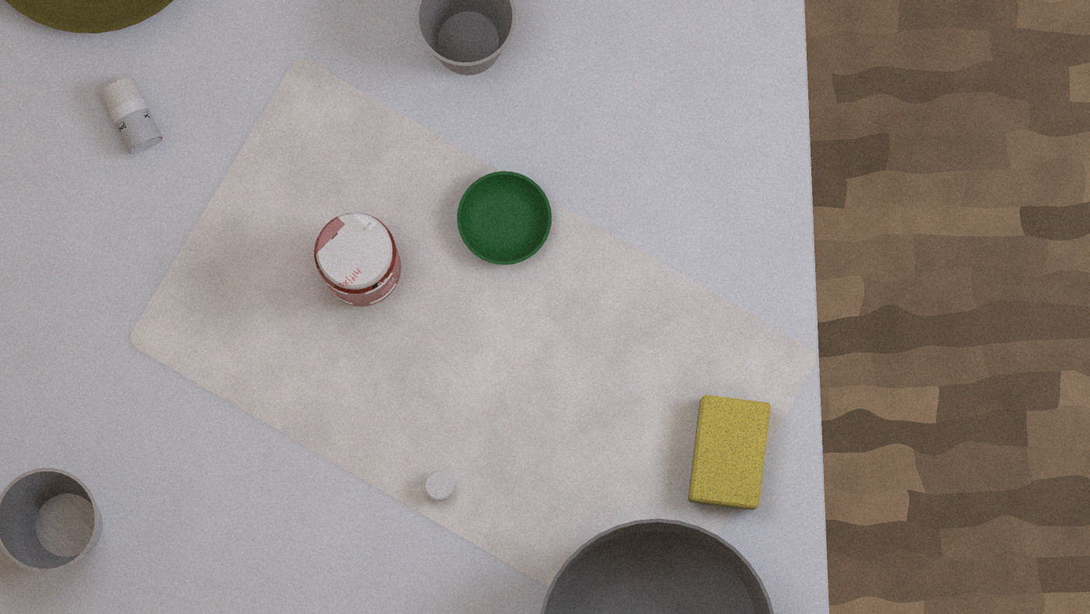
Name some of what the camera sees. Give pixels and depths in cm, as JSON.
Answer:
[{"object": "battery", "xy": [131, 115], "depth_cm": 235.5}]

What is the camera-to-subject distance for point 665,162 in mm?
2386

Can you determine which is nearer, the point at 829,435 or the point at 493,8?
the point at 493,8

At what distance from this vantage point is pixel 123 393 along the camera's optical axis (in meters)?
2.358

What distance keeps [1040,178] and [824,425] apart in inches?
14.82

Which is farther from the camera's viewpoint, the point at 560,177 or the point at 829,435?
the point at 829,435

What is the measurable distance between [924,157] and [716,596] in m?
0.868

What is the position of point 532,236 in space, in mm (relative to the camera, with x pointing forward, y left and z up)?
(2369, 11, 63)

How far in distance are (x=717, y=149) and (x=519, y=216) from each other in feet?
0.615

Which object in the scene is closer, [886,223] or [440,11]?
[440,11]

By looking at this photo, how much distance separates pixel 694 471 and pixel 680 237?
215 millimetres

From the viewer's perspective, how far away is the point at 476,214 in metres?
2.373

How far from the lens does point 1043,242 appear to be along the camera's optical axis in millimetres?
3025

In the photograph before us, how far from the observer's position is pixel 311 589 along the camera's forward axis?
233.7 centimetres

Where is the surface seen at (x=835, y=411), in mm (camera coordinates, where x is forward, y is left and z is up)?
(3000, -328, -117)

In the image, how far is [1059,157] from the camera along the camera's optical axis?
303.7 cm

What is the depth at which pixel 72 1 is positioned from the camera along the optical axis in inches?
94.15

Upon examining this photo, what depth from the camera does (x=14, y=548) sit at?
225.7 centimetres
